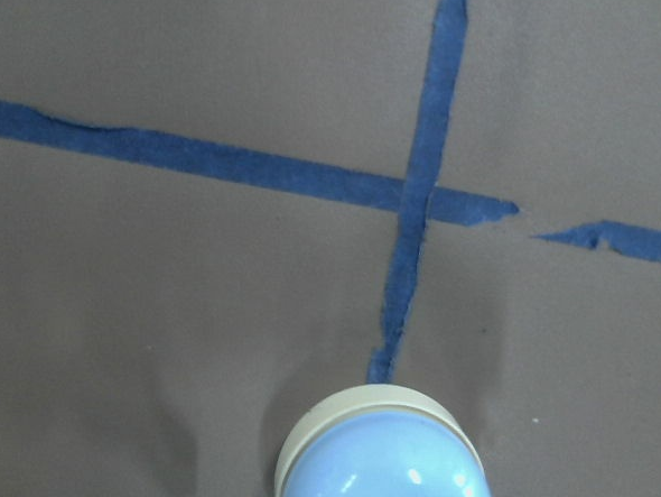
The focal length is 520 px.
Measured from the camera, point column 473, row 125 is 16 centimetres away.
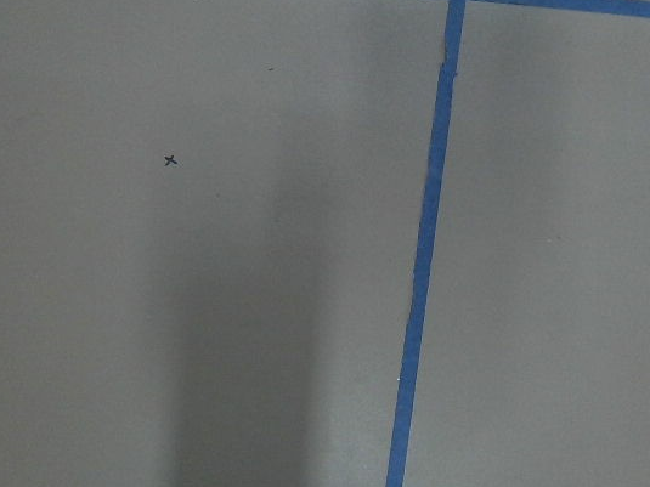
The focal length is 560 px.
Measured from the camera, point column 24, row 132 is 37 centimetres away.
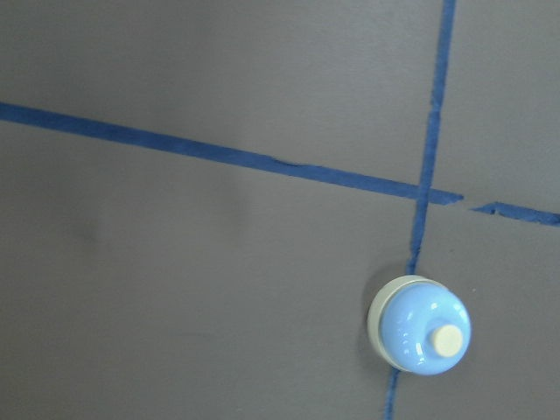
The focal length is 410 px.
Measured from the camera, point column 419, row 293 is 26 centimetres away.
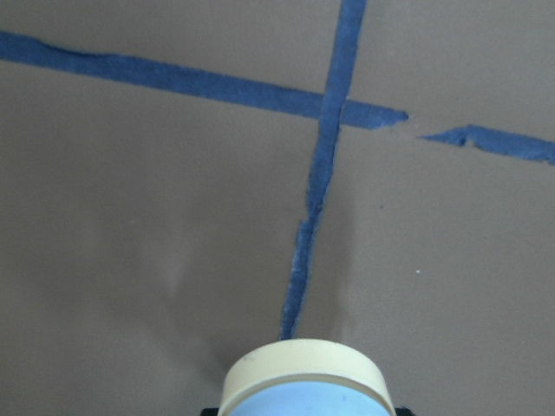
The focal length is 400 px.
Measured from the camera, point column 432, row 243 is 18 centimetres away.
